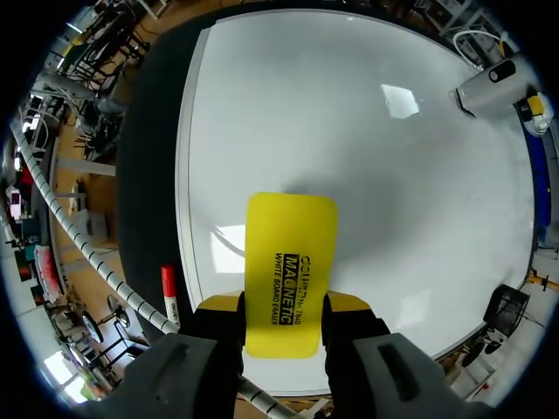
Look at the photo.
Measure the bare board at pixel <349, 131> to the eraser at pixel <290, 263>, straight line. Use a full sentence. A string stretched from the bare board at pixel <349, 131> to the eraser at pixel <290, 263> would measure 0.136 m.
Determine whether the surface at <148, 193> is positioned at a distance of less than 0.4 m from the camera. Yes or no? yes
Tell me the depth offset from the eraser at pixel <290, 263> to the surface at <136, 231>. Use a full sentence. Behind the eraser at pixel <290, 263>, at a greater camera distance, sits the surface at <136, 231>, by 0.087 m.
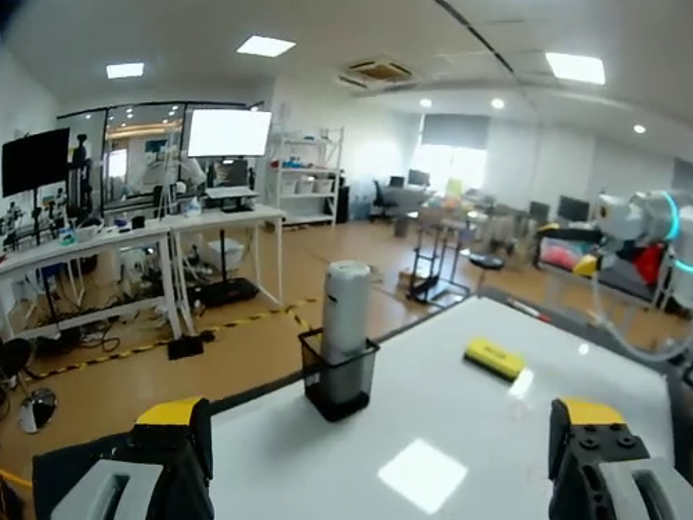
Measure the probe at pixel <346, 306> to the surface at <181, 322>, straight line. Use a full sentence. A string stretched from the probe at pixel <346, 306> to the surface at <181, 322> would measure 2.002 m.
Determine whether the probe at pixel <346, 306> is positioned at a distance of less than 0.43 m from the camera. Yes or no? yes
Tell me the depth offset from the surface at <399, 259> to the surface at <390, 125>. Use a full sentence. Behind the surface at <399, 259>, at a greater camera distance, sits the surface at <390, 125>, by 2.064 m.
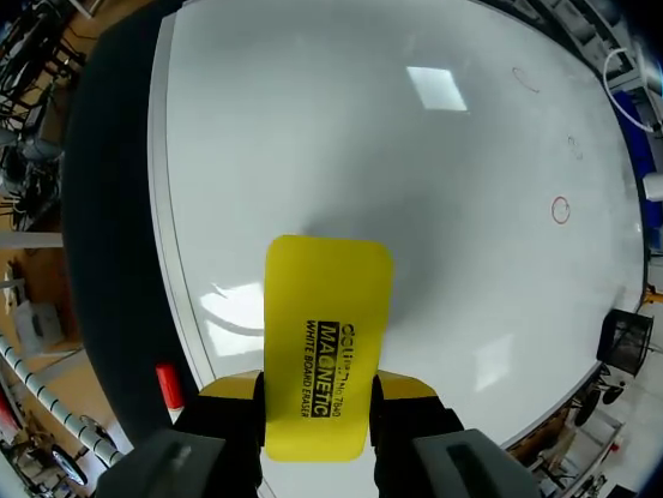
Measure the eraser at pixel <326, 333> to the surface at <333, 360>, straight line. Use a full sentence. A string stretched from the eraser at pixel <326, 333> to the surface at <333, 360> would measure 0.011 m.
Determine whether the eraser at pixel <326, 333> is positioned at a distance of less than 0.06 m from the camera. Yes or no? no
